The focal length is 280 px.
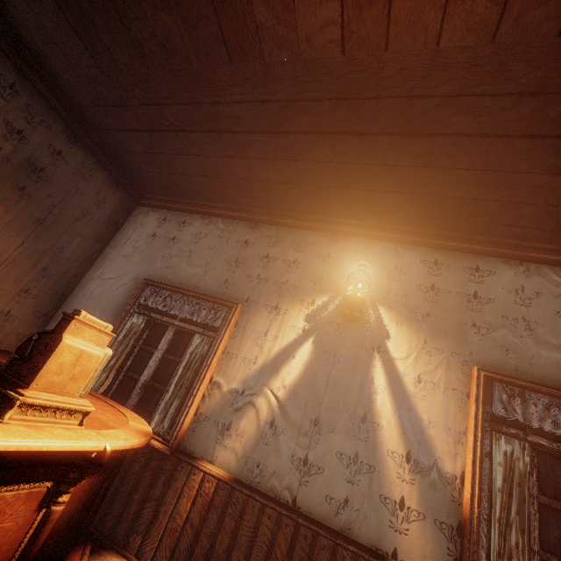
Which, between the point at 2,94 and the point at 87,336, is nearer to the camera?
the point at 87,336

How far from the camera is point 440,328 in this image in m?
2.81

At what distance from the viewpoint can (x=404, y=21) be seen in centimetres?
185

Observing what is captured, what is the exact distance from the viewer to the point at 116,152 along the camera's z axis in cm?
418

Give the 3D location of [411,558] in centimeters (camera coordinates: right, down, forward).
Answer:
(96, 203, 205)

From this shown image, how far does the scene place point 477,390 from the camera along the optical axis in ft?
7.91

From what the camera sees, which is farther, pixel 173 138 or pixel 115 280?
pixel 115 280

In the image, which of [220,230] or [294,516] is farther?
[220,230]

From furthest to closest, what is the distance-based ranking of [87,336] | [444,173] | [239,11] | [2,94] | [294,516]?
[2,94] > [444,173] > [294,516] > [239,11] > [87,336]

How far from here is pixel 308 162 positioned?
310 cm

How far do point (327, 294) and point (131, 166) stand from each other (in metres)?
3.60

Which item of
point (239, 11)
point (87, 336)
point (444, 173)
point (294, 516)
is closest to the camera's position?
point (87, 336)

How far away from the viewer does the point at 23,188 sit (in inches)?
135

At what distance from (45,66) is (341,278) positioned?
423cm

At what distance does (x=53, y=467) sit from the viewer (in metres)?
1.49

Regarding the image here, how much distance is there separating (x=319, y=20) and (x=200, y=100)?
1431mm

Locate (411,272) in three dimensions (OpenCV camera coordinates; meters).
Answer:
(1.49, -0.09, 3.19)

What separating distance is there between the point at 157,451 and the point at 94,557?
2.61 feet

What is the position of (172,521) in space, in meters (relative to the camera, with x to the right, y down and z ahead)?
(-0.94, 2.11, 2.45)

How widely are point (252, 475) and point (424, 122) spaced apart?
3405 millimetres

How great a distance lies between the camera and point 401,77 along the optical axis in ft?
6.97

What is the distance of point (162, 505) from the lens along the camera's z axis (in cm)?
252

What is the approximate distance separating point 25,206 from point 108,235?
1139 millimetres
